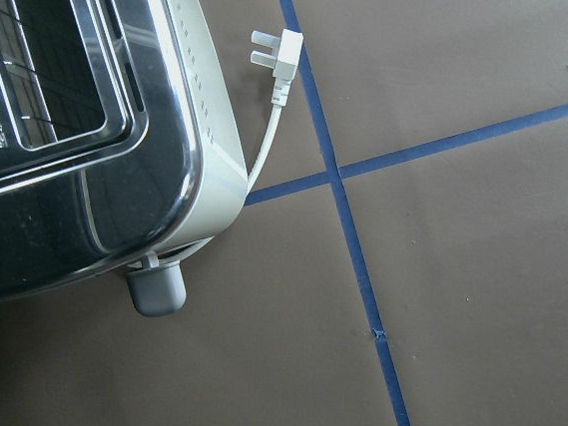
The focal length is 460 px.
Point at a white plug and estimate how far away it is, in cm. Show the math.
Position in the image: (283, 60)
Edges: (252, 62), (295, 69)
Apparent span = sqrt((295 - 252)^2 + (69 - 62)^2) = 44 px
Real span ≈ 3.3 cm
Depth = focal length * real span / apparent span = 460 * 3.3 / 44 = 34.5 cm
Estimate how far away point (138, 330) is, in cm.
36.8
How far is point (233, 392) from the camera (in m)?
0.370
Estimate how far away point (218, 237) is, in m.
0.367
